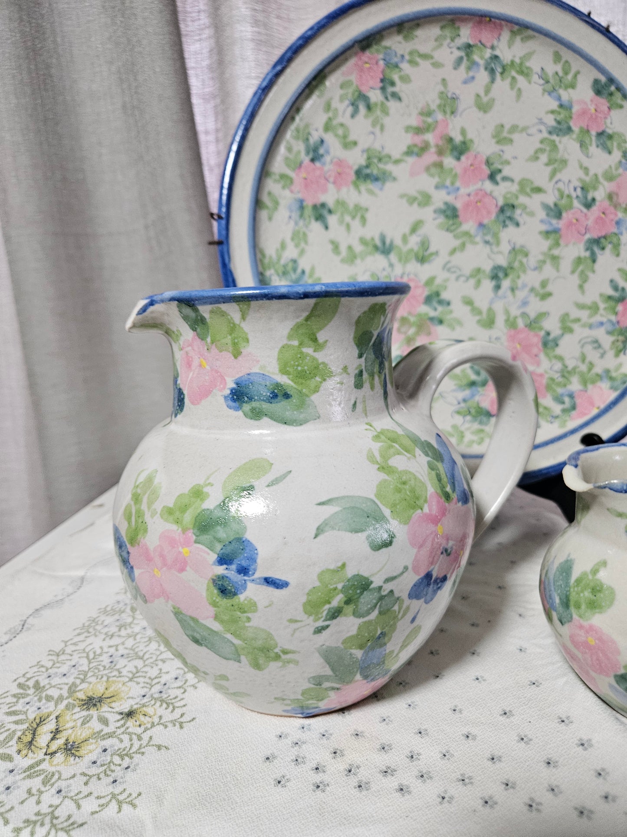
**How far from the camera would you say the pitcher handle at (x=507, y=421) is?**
16.7 inches

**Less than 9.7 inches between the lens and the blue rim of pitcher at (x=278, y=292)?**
No

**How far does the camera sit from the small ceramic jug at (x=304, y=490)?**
12.4 inches

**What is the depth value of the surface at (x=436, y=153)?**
19.7 inches

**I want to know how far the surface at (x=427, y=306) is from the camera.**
20.6 inches

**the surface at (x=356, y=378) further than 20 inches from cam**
No

